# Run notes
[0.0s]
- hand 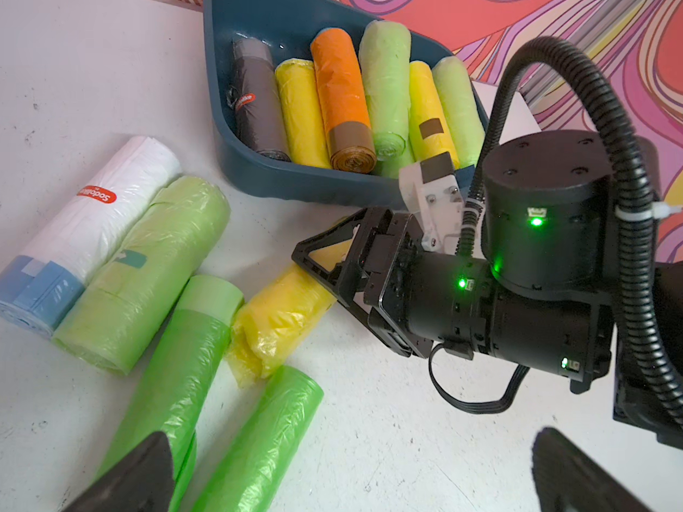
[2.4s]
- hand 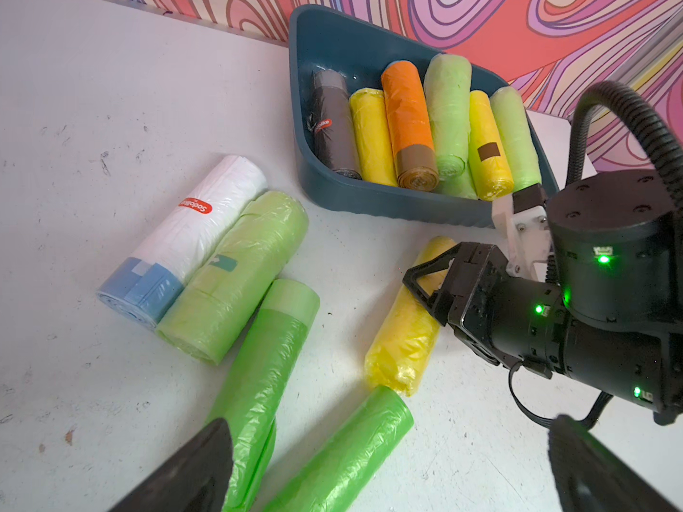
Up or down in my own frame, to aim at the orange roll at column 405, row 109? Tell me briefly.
Shift up.
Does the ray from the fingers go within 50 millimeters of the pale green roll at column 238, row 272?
No
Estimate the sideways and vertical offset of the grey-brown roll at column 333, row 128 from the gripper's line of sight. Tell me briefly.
Approximately 58 millimeters left and 45 millimeters up.
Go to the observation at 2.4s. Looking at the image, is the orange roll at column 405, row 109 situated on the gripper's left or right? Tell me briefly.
Right, as far as I can tell.
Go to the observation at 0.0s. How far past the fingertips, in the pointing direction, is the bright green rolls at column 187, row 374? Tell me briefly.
108 millimeters from the fingertips.
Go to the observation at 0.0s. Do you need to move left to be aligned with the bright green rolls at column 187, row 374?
Yes
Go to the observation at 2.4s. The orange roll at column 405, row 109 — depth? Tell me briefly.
Estimated at 360 millimeters.
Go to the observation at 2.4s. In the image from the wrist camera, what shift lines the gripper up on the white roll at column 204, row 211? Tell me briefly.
143 millimeters left and 2 millimeters up should do it.
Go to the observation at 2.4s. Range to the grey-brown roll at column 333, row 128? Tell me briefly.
Estimated at 354 millimeters.
